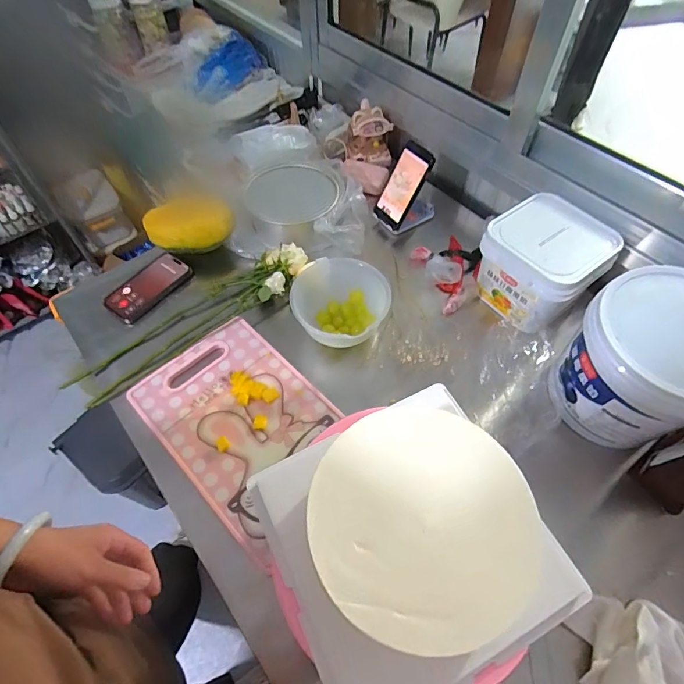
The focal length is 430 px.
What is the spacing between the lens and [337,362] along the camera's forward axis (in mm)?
770

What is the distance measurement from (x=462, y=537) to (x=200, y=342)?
526 mm

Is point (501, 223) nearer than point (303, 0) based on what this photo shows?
Yes

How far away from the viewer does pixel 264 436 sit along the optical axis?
0.64 m

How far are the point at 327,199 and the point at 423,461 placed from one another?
0.69 meters

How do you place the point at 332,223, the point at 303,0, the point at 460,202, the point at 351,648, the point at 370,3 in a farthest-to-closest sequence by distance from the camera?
the point at 370,3 → the point at 303,0 → the point at 460,202 → the point at 332,223 → the point at 351,648

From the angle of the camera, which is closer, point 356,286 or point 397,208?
point 356,286

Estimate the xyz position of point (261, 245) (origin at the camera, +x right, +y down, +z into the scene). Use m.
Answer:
(-0.156, -0.186, 0.835)

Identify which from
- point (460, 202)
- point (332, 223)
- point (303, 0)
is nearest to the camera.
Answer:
point (332, 223)

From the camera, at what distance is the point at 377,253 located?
855mm

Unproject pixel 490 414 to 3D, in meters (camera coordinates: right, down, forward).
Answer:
(0.235, 0.115, 0.685)

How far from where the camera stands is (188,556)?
1.10 m

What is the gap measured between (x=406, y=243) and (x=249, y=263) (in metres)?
0.33

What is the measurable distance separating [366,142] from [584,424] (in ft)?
2.47

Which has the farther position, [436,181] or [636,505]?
[436,181]

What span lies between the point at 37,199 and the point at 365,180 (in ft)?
3.69

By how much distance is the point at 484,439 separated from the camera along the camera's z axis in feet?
1.37

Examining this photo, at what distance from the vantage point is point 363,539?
366mm

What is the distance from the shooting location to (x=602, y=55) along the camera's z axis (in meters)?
2.09

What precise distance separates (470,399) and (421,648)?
429 millimetres

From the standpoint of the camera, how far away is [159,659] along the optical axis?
504 mm

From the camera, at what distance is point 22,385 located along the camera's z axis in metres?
1.46

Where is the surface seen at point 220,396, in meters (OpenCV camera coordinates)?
(-0.191, 0.086, 0.676)
